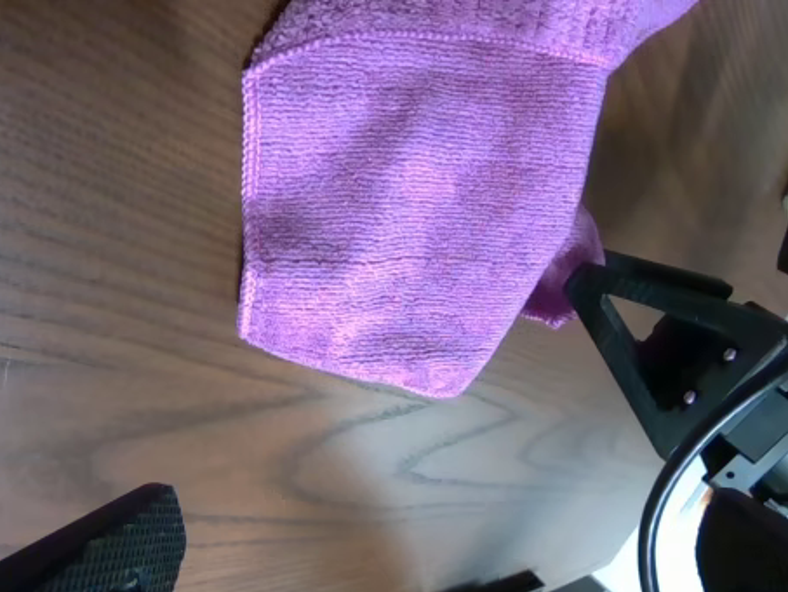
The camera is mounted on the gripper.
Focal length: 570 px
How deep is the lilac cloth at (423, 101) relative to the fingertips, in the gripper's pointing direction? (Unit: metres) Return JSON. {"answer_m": 0.142}
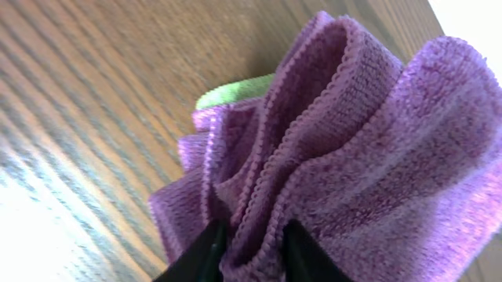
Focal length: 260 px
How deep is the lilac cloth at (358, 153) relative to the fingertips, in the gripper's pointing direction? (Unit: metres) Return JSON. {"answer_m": 0.012}
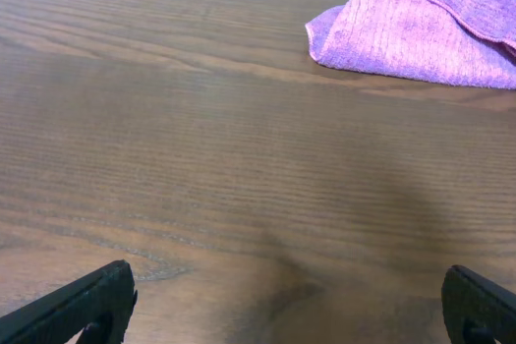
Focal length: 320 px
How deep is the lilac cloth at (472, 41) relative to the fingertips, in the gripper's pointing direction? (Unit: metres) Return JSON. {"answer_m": 0.270}
